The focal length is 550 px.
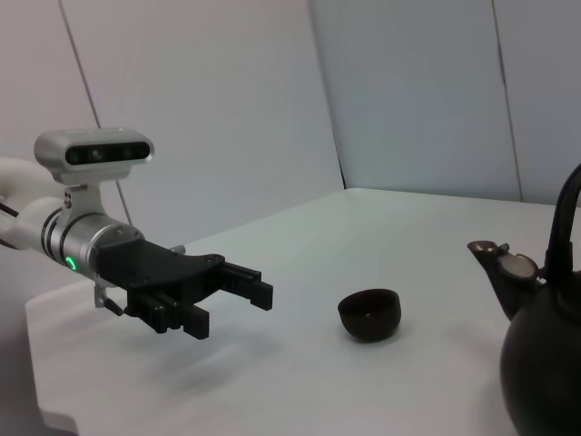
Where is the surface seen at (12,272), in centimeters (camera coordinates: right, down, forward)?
(-40.2, 7.5, 78.6)

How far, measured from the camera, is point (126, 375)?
48.7 centimetres

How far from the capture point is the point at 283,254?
0.732 metres

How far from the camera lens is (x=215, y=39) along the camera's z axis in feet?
2.929

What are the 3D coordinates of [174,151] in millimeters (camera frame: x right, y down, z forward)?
(-196, -109, 884)

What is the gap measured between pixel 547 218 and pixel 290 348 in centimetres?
36.2

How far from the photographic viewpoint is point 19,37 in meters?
0.756

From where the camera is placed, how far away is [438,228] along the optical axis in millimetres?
699

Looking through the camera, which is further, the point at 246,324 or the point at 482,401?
the point at 246,324

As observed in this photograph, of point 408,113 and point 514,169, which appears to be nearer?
point 514,169

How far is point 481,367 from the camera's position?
37.9 centimetres

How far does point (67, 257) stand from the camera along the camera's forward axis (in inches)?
18.93

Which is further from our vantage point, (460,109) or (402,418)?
(460,109)

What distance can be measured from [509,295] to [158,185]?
2.207ft

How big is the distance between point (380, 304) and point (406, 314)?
0.033 metres

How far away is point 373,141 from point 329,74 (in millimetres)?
151

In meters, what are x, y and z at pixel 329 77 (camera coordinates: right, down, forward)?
(0.059, -0.255, 0.993)

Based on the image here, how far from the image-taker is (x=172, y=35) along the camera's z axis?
0.858 m

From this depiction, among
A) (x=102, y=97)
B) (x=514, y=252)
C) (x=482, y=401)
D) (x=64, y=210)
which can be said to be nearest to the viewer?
(x=482, y=401)

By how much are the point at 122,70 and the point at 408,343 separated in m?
0.617

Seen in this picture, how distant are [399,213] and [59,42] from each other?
542 mm

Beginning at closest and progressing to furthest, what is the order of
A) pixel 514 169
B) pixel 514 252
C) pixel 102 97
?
pixel 514 252 → pixel 514 169 → pixel 102 97

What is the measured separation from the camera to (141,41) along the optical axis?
32.91 inches
